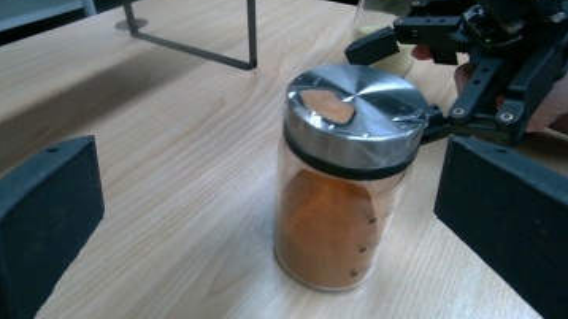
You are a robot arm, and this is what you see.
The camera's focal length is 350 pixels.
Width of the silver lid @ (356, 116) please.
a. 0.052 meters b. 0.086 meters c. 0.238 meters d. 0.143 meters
a

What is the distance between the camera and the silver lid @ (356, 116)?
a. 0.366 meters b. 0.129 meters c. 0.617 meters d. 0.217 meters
b

